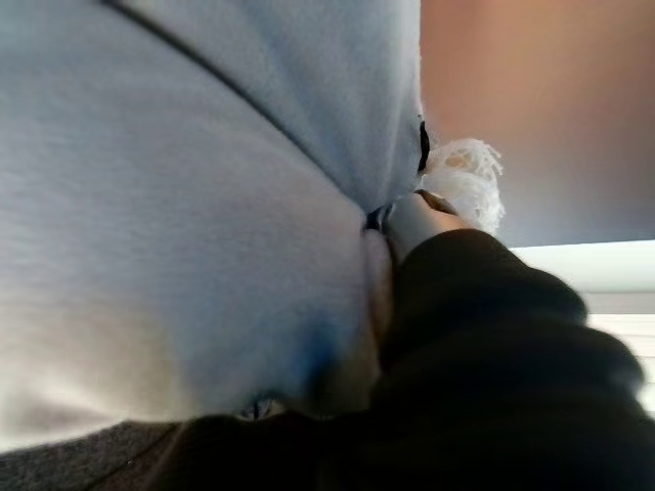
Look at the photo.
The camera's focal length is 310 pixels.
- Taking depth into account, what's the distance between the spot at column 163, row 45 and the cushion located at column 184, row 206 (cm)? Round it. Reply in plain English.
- The actual distance between the spot at column 163, row 45 and the cushion located at column 184, row 206 is close to 3 centimeters.
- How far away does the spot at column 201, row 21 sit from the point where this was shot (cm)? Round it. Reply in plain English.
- The depth of the spot at column 201, row 21 is 6 centimeters.
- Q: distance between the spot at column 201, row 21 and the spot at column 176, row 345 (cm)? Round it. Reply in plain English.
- The direct distance between the spot at column 201, row 21 and the spot at column 176, row 345 works out to 6 centimeters.
